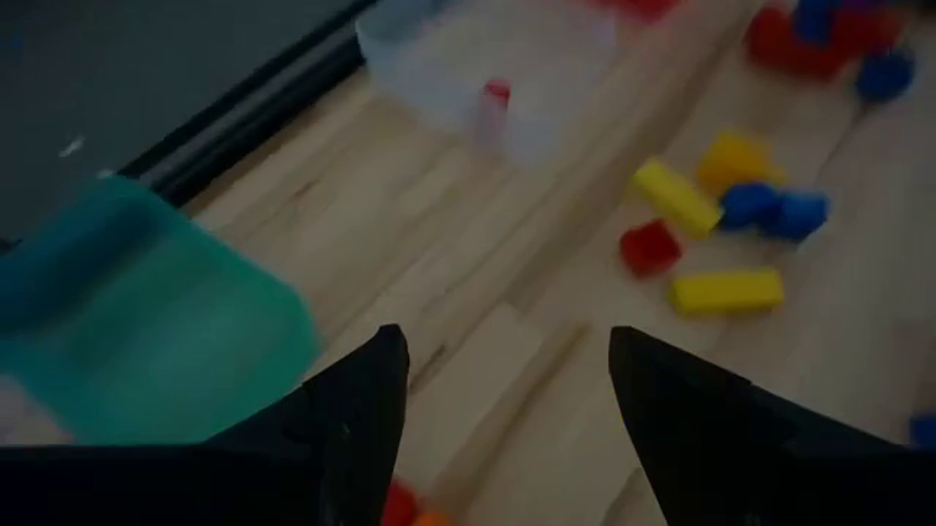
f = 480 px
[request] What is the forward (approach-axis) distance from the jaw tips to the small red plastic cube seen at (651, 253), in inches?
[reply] I'd say 8.8in.
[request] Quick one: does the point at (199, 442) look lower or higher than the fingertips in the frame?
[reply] In the frame, the point at (199, 442) appears lower than the fingertips.
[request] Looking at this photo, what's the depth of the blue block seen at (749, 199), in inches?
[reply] Roughly 13.6in.
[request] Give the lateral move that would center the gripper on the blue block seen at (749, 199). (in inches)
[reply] Just about 7.6in right.
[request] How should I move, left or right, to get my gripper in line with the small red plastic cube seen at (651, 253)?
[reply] From what I can see, right.
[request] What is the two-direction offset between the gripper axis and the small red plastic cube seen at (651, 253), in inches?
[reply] Go 4.6in right and 2.0in down.
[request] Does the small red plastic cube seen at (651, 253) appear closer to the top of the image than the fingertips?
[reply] Yes.
